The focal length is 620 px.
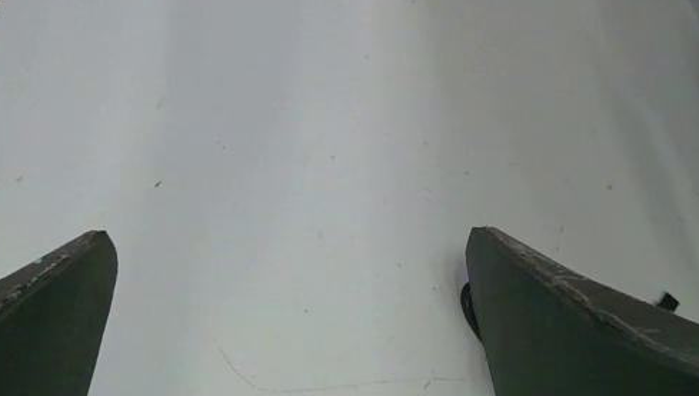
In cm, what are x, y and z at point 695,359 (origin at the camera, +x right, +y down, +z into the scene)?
(4.0, 1.8, 7.5)

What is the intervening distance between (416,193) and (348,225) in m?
0.060

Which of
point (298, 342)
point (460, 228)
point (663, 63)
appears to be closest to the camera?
point (298, 342)

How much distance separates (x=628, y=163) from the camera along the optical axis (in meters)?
0.504

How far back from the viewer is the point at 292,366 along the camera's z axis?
0.412 metres

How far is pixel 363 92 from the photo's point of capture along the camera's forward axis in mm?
517

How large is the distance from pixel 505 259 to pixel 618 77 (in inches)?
18.75

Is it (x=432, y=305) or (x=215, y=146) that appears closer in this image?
(x=432, y=305)

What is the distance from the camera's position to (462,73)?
53.3 centimetres

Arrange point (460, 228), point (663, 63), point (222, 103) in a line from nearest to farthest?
point (460, 228), point (222, 103), point (663, 63)

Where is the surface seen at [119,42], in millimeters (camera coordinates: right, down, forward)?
(-204, -138, 522)

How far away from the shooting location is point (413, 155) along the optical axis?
493 mm

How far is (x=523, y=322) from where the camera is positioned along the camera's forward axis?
11.8 cm

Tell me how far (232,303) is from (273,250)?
48mm

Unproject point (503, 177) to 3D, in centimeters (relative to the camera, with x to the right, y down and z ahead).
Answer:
(11.9, -1.6, 49.0)

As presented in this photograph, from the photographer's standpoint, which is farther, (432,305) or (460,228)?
(460,228)

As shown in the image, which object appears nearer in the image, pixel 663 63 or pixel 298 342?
pixel 298 342

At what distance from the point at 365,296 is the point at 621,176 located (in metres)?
0.227

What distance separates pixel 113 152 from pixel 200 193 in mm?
81

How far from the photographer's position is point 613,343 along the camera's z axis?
86 millimetres

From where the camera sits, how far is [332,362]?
0.416m

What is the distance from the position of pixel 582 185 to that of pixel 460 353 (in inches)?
6.67

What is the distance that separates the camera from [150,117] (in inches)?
19.27
